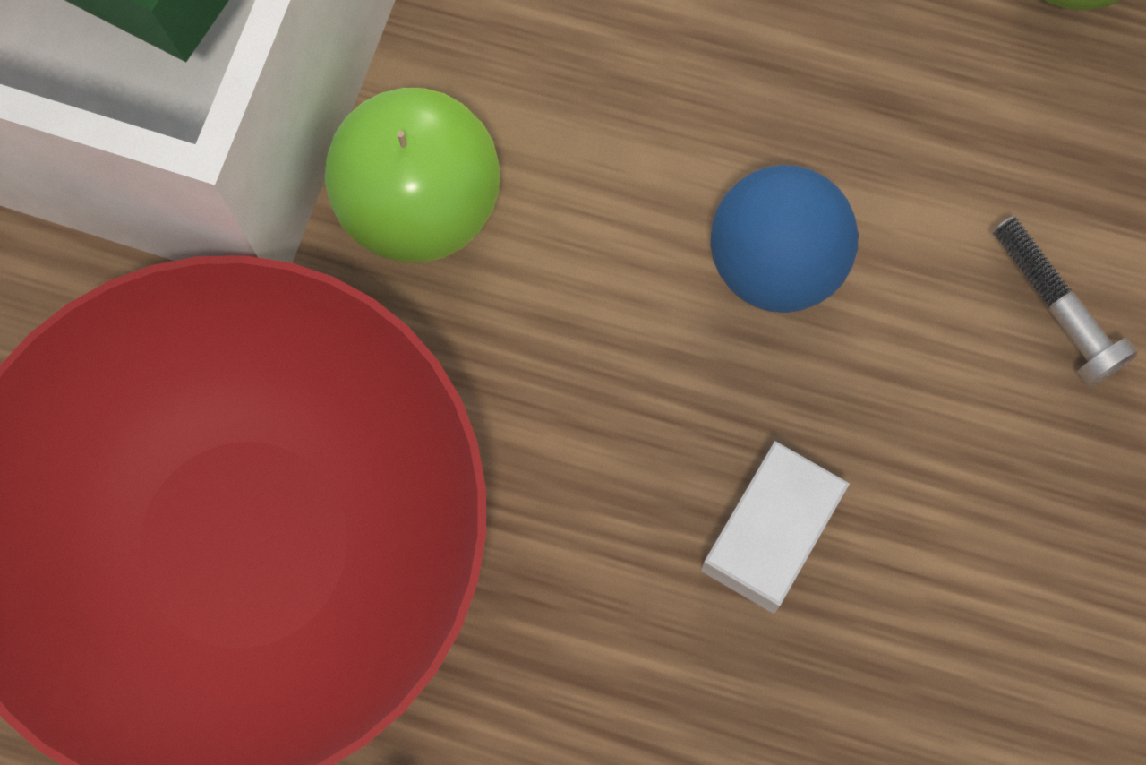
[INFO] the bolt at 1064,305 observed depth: 0.673 m
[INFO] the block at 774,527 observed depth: 0.644 m
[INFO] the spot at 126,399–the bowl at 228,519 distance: 0.061 m
